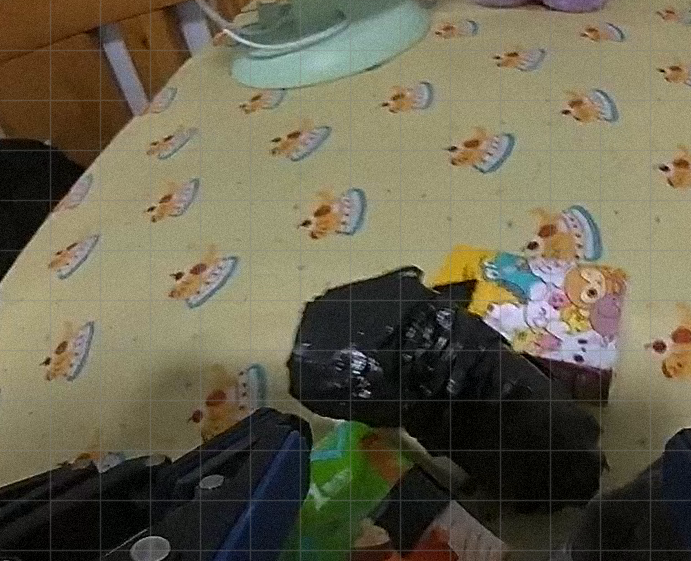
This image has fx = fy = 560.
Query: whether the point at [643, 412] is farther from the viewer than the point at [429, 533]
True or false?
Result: true
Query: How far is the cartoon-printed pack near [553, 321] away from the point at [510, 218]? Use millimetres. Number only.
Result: 87
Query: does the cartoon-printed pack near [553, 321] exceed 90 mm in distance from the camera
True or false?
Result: true
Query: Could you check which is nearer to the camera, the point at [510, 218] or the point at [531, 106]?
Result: point at [510, 218]
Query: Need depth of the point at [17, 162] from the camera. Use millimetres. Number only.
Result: 712
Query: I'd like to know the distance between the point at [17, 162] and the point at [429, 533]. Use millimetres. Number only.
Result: 796
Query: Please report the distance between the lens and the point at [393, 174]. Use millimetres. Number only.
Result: 303
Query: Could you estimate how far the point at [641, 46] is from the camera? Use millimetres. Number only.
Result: 346
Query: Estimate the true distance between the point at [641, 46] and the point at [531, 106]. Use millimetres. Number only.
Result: 123
